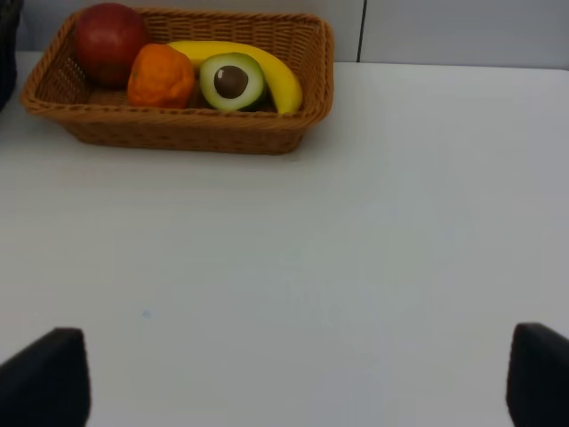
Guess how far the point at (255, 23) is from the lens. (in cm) Its depth is about 61.4 cm.
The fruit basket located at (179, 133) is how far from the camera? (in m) 0.520 m or so.
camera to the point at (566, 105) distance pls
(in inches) Looks like 24.3 in.
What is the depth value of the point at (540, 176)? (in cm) Approximately 53.6 cm.
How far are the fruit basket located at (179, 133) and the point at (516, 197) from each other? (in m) 0.330 m
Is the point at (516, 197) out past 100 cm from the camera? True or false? False.
